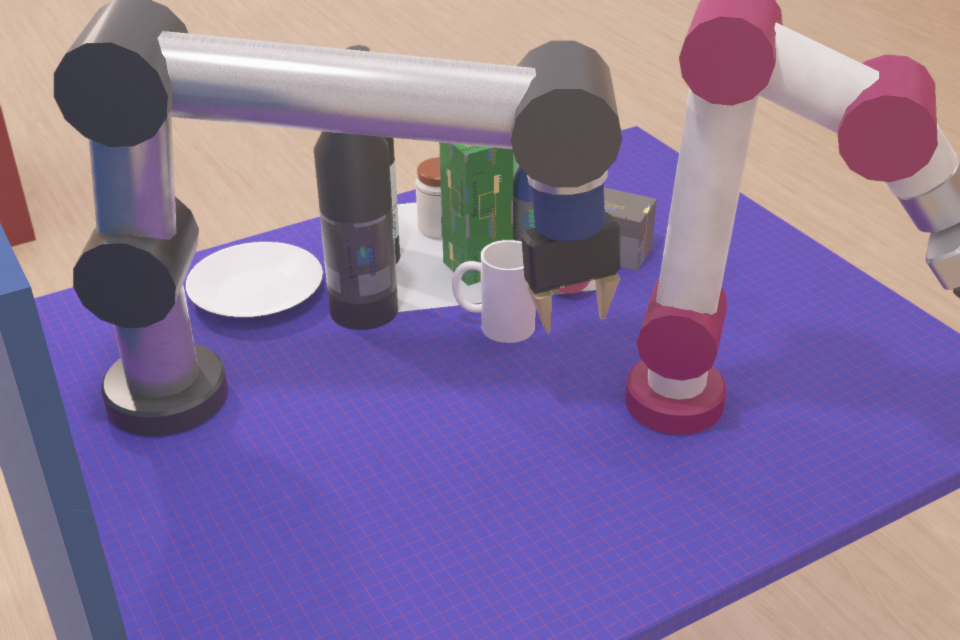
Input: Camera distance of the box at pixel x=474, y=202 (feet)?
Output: I'd say 4.9 feet.
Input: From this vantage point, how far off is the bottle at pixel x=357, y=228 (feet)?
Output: It's roughly 4.6 feet from the lens.
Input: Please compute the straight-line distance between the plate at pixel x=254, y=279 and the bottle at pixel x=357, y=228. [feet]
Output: Close to 0.8 feet.
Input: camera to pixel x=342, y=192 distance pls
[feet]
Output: I'd say 4.5 feet.
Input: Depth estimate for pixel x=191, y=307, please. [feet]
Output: Roughly 5.1 feet.
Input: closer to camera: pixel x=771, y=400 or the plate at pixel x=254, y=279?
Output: It's pixel x=771, y=400.
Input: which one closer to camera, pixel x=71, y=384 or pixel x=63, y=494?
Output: Pixel x=63, y=494 is nearer the lens.
